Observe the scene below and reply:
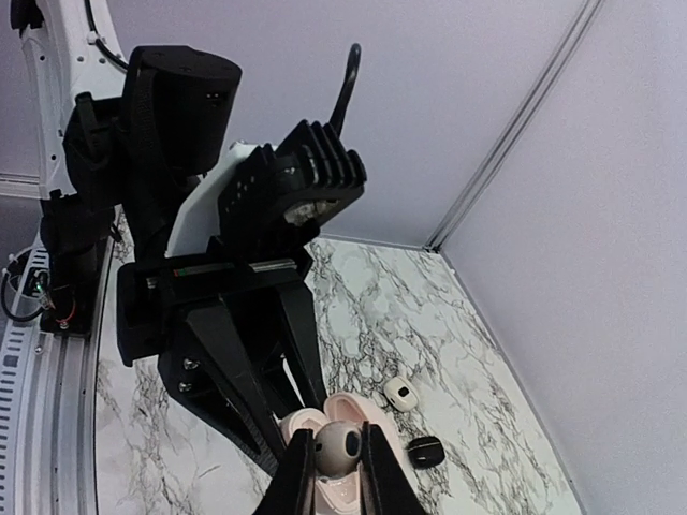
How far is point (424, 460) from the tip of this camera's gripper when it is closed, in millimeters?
413

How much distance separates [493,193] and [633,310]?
0.418 meters

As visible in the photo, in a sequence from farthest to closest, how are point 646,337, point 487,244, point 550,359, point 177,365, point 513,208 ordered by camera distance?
point 487,244
point 513,208
point 550,359
point 646,337
point 177,365

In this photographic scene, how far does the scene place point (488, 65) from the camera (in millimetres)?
633

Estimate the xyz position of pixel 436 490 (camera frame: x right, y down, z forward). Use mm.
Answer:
(136, 314, 413)

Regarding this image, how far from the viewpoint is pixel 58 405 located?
29.9 centimetres

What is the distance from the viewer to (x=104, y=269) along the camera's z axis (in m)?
0.452

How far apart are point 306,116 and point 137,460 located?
565mm

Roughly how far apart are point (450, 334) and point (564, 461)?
352 mm

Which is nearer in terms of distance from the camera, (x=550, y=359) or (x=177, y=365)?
(x=177, y=365)

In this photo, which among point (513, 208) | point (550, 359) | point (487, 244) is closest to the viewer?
point (550, 359)

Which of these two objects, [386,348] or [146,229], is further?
[386,348]

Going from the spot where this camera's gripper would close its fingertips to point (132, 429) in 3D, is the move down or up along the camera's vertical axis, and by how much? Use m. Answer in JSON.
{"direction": "down", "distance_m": 0.134}

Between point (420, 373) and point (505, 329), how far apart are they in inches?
11.08

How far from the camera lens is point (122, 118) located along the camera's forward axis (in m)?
0.172

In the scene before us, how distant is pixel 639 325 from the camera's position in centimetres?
47.1

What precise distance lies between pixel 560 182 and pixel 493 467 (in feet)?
1.786

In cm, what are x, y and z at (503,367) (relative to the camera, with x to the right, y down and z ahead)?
(33.6, 22.2, 65.9)

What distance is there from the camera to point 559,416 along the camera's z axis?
0.572 m

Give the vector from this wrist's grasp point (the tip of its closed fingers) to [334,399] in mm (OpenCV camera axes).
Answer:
(-1, 7, 49)

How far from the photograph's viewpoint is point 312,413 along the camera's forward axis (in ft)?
0.462

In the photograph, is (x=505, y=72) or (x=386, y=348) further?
(x=505, y=72)

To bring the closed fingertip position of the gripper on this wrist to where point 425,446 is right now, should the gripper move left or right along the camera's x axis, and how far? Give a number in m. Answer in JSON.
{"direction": "right", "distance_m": 0.120}

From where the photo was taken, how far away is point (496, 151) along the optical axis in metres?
0.786

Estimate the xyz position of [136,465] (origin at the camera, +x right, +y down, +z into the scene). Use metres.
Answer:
(-0.202, 0.214, 0.299)

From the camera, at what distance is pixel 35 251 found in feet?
1.361

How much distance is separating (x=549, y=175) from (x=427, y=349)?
437mm
